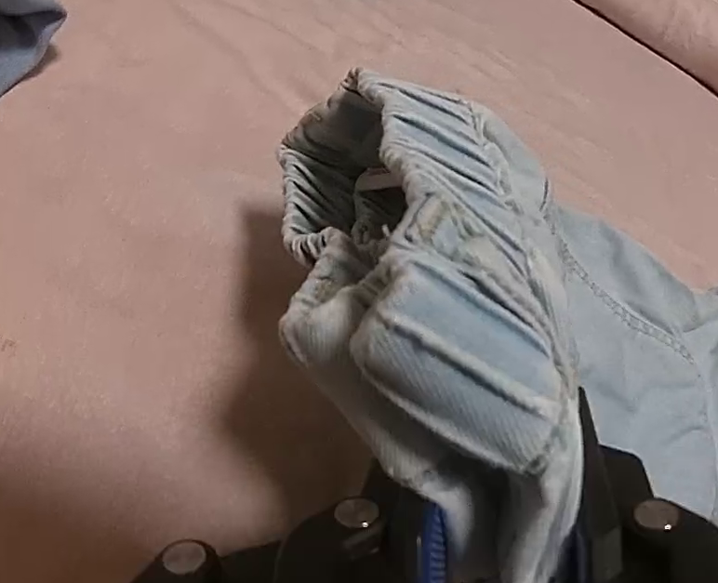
pink sheet (x, y) ... (139, 231)
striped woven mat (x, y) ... striped woven mat not found
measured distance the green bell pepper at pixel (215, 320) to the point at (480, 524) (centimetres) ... green bell pepper not found
the gathered elastic waistband at pixel (474, 305) depth estimate (centimetres) ... 8
